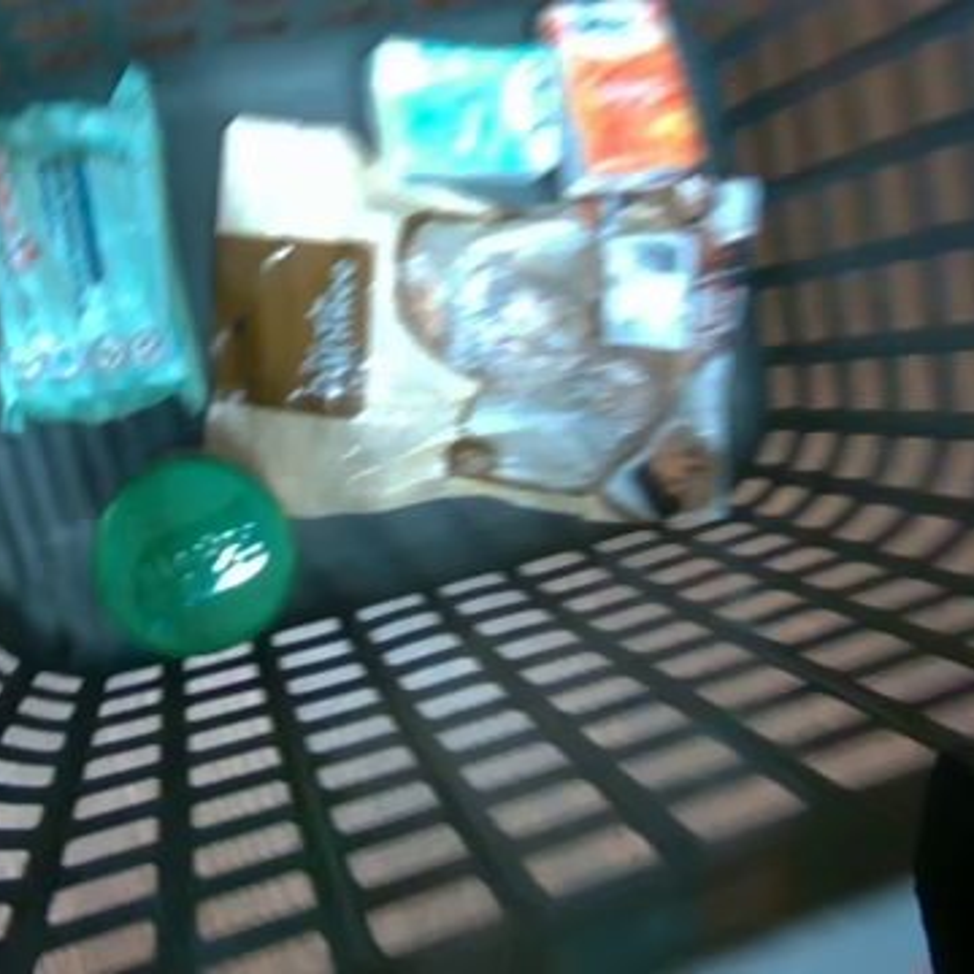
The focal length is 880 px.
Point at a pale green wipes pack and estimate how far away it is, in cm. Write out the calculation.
Location: (60, 163)
Edges: (48, 102), (106, 416)
Size in pixels = √((106 − 48)² + (416 − 102)²) = 319 px
Actual size ≈ 11.8 cm
Distance from the camera = focal length × actual size / size in pixels = 880 × 11.8 / 319 = 32.6 cm
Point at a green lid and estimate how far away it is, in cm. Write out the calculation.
Location: (193, 537)
Edges: (94, 574), (291, 535)
Size in pixels = √((291 − 94)² + (574 − 535)²) = 201 px
Actual size ≈ 6.5 cm
Distance from the camera = focal length × actual size / size in pixels = 880 × 6.5 / 201 = 28.5 cm
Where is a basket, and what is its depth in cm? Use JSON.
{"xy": [566, 745], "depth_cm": 24.0}
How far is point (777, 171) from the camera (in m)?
0.365
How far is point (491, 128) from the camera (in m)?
0.354
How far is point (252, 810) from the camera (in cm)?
24.1
